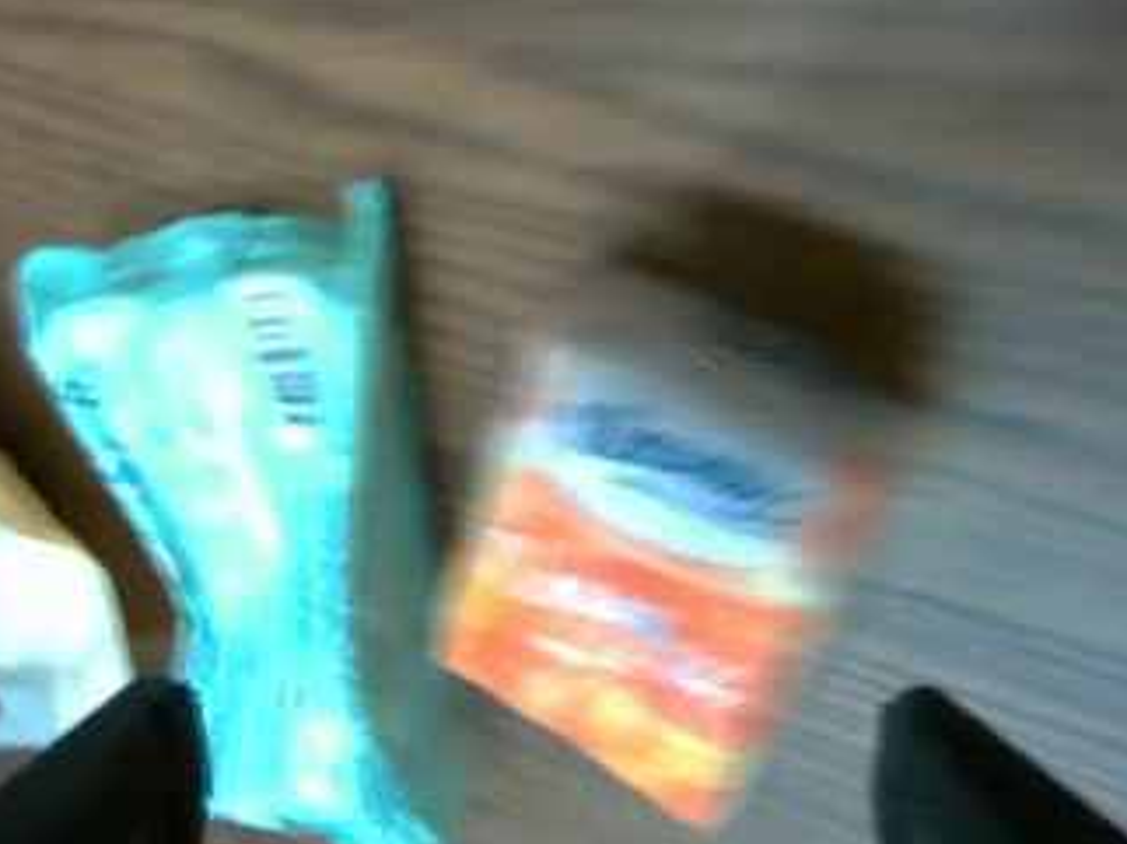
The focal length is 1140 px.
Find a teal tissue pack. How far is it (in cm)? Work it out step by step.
Position in the image: (215, 348)
Endpoints: (198, 218), (306, 832)
Apparent size = √((306 - 198)² + (832 - 218)²) = 623 px
Real size ≈ 11.2 cm
Distance = focal length · real size / apparent size = 1140 · 11.2 / 623 = 20.5 cm
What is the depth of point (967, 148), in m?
0.143
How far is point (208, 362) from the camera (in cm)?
19.4
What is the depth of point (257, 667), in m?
0.204
